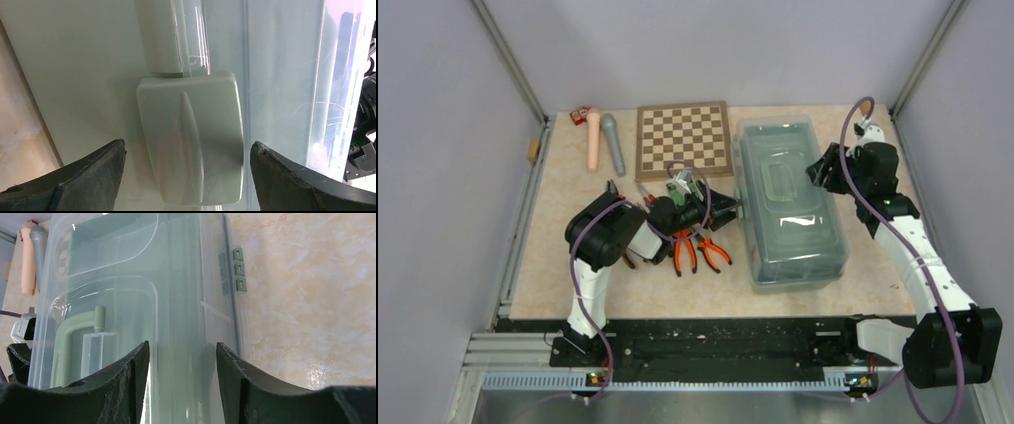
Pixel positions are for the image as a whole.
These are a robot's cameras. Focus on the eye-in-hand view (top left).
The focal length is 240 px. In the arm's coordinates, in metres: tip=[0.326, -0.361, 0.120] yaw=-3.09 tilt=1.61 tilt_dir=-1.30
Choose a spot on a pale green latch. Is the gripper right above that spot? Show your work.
Pale green latch: at (190, 143)
Going straight down, the gripper lands at: (140, 152)
Error right in the picture ~ -0.013 m (measured in the arm's xy plane; from this camera angle, the point appears right of the landing spot)
Error up in the picture ~ -0.010 m (measured in the arm's xy plane; from this camera angle, the point appears above the landing spot)
Picture right, in the arm's axes = (cos(yaw), sin(yaw)) = (cos(-3.09), sin(-3.09)) = (-0.999, -0.052)
Picture up, in the arm's axes = (-sin(yaw), cos(yaw)) = (0.052, -0.999)
Move = error right * picture right + error up * picture up = -0.013 * (-0.999, -0.052) + (-0.010) * (0.052, -0.999) = (0.012, 0.011) m
Goal = tip + move = (0.326, -0.361) + (0.012, 0.011) = (0.338, -0.350) m
Distance to move = sqrt(0.012**2 + 0.011**2) = 0.016 m
Lined up (within 0.02 m)? 0.016 < 0.02, so yes
